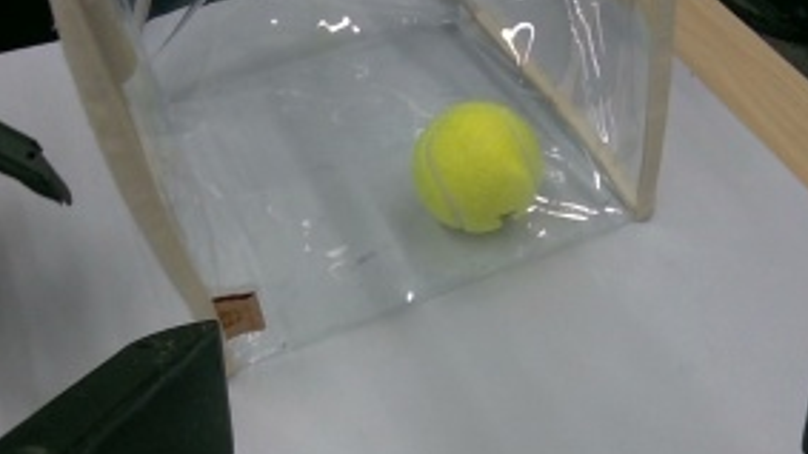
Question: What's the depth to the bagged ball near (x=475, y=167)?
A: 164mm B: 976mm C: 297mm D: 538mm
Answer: C

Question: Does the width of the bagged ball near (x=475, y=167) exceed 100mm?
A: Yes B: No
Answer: B

